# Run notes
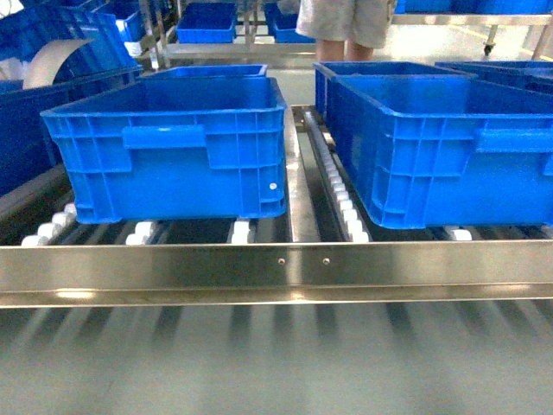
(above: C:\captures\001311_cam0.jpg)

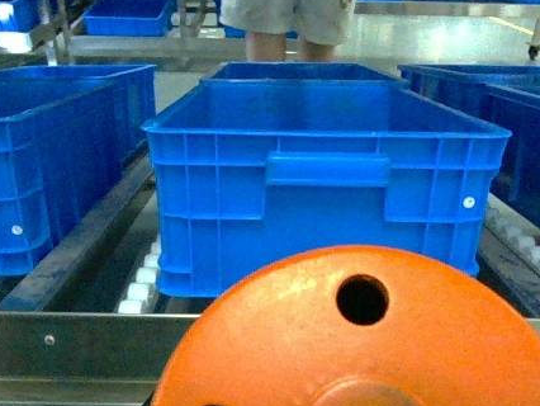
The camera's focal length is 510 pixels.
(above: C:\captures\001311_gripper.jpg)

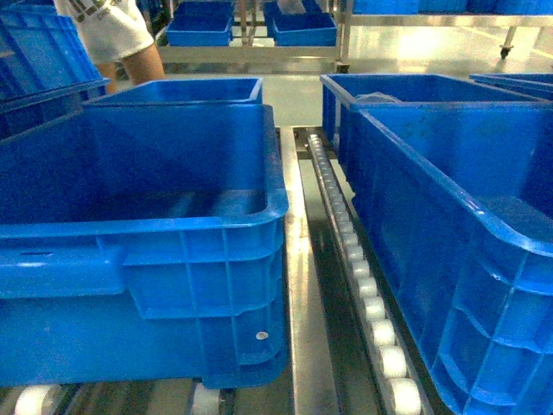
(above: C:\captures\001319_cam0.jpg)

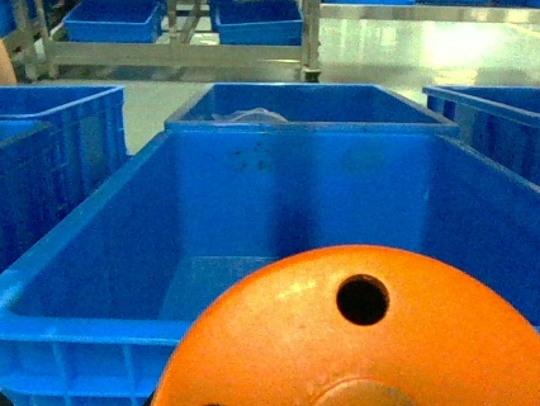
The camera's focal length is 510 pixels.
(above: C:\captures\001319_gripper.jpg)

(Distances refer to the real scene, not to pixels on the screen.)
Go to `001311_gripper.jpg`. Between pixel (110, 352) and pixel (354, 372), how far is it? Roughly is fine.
Approximately 0.41 metres
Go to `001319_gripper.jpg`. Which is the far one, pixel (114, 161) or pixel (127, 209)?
Pixel (114, 161)
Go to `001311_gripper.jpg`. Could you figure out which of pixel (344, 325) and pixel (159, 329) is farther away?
Pixel (159, 329)
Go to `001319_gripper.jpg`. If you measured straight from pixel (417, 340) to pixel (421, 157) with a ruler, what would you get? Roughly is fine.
Approximately 0.55 metres
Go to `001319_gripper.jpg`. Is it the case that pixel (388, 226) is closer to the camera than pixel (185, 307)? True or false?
False
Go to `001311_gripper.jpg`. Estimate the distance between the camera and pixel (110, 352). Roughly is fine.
Approximately 0.44 metres
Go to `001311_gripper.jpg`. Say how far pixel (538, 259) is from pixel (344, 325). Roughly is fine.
Approximately 0.64 metres
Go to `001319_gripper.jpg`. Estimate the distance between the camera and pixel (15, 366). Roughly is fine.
Approximately 0.19 metres
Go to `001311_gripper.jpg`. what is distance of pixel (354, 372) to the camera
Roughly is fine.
Approximately 0.07 metres
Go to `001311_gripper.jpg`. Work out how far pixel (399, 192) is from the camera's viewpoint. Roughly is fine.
Approximately 0.45 metres
